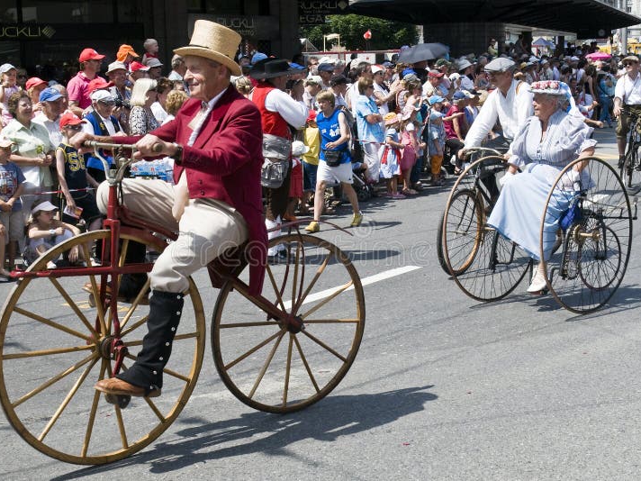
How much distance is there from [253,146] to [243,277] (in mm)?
4468

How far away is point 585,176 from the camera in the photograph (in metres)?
7.56

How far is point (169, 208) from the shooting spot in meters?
4.93

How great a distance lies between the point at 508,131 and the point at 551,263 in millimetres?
1486

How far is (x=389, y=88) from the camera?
1705 centimetres

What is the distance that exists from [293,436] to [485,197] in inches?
150

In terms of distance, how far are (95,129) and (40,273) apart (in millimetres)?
6122

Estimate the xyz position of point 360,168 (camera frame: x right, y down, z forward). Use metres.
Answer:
(0.56, -1.00, 13.98)

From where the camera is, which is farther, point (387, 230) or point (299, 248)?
point (387, 230)

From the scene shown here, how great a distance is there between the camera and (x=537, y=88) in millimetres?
7694

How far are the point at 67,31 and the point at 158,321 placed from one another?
17.6 metres

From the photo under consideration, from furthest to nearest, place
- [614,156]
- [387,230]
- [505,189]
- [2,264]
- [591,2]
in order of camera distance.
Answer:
[591,2]
[614,156]
[387,230]
[2,264]
[505,189]

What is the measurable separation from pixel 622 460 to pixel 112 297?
251cm

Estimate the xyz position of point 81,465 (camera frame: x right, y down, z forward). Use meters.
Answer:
(-1.10, 1.03, 4.56)

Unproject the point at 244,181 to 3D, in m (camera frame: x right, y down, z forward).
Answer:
(-0.38, -0.29, 4.91)

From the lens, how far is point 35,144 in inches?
395

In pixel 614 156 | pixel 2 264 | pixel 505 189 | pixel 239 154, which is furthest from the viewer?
pixel 614 156

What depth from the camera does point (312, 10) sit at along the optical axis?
88.3 ft

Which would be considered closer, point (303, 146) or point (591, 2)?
point (303, 146)

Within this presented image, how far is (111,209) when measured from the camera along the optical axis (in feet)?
15.2

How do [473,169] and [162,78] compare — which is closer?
[473,169]

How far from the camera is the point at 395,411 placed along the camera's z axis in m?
5.42

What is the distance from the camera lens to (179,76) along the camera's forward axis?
1250 cm
